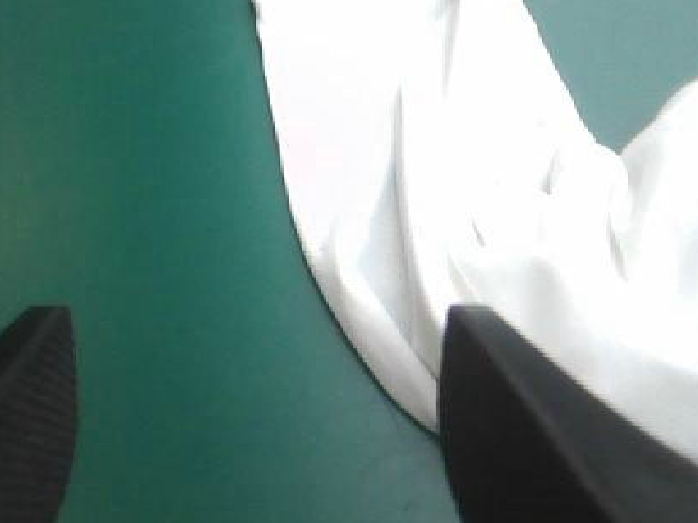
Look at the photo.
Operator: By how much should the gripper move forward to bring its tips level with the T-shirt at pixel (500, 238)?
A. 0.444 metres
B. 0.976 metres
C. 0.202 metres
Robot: C
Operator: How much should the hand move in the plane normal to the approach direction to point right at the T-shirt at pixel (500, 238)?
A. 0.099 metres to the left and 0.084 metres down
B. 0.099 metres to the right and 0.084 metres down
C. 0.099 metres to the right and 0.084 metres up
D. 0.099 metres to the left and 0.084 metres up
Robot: B
